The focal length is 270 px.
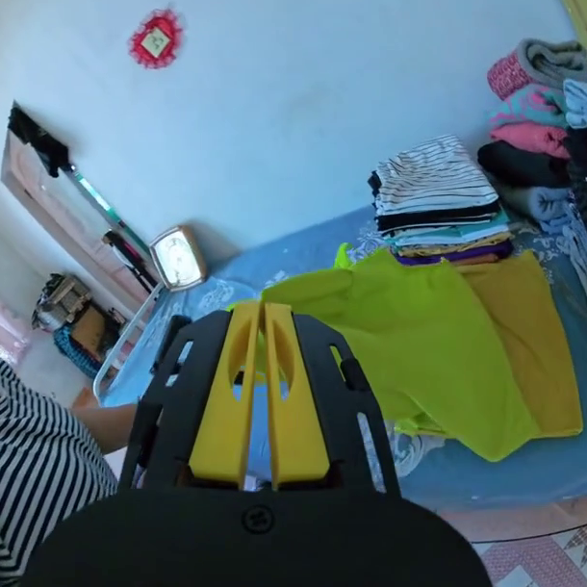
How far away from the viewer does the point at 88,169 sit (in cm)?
197.4

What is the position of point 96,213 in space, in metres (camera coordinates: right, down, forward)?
(-2.032, -0.891, 2.318)

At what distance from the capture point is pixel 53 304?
296.9cm

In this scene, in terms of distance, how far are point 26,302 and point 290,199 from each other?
449.5cm

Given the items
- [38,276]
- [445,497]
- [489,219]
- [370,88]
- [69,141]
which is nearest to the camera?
[445,497]

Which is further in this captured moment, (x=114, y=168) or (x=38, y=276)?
(x=38, y=276)

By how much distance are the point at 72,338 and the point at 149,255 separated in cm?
226.9

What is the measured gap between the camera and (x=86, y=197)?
7.131ft

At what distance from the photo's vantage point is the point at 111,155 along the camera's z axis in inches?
72.01

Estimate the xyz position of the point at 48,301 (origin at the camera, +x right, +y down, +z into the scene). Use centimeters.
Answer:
(-353.9, 5.1, 292.9)

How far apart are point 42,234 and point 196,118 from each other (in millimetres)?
3146

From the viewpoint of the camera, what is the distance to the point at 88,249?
2978 mm

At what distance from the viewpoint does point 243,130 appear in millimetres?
1549

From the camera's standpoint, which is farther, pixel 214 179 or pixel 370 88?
pixel 214 179

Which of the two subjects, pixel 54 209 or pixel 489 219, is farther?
pixel 54 209

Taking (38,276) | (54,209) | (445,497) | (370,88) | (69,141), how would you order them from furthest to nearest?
1. (38,276)
2. (54,209)
3. (69,141)
4. (370,88)
5. (445,497)

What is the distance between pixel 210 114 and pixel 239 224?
2.792ft

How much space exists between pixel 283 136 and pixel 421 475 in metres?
1.77

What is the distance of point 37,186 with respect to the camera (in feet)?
7.41

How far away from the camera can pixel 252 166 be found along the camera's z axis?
1718mm

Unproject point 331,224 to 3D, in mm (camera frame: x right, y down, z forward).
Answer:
(257, -457, 1784)

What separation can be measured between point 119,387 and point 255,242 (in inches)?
64.13

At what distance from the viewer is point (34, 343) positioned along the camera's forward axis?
116.80 inches
